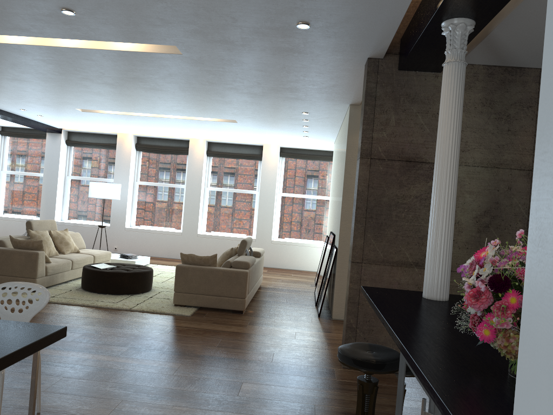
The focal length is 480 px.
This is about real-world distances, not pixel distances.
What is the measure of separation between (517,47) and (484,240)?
1.73m

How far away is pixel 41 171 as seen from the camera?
41.0 feet

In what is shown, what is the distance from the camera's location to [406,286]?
15.0ft

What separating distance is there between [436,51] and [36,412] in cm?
404

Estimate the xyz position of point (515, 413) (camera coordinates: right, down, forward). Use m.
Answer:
(0.50, 0.43, 1.00)

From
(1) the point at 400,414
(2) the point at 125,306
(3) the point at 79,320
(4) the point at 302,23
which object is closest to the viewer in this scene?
(1) the point at 400,414

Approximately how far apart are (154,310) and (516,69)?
4955 millimetres

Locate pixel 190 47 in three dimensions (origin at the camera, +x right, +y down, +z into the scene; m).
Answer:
(-0.85, -1.58, 4.74)

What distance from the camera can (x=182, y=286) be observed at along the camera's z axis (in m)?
6.56

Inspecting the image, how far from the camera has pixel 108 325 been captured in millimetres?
5419

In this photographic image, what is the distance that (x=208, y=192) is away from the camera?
12170 mm

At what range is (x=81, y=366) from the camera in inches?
161

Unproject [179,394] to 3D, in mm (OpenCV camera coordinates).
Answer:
(-744, 1431, 3674)

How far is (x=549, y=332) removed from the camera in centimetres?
89

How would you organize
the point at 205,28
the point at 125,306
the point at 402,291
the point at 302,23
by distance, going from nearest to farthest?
the point at 402,291 → the point at 302,23 → the point at 205,28 → the point at 125,306

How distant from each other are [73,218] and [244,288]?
767 cm

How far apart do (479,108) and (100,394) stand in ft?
13.4

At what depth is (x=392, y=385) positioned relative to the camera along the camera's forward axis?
425cm

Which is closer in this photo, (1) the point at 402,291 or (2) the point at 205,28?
(1) the point at 402,291

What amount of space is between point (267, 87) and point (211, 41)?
164 centimetres

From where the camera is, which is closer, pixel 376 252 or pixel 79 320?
pixel 376 252

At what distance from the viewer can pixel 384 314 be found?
106 inches

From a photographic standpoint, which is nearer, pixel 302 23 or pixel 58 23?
pixel 302 23
